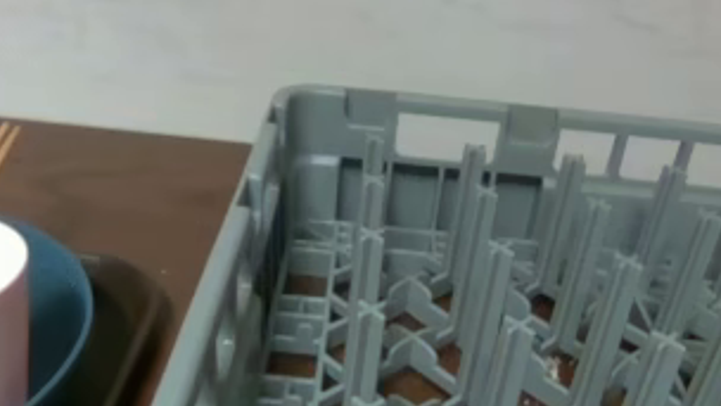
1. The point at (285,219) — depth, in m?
0.437 m
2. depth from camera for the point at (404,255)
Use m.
0.455 m
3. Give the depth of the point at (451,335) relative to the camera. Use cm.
39.1 cm
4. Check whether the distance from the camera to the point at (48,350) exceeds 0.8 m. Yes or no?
no
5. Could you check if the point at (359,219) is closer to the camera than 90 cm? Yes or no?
yes
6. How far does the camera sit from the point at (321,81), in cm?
60.2 cm
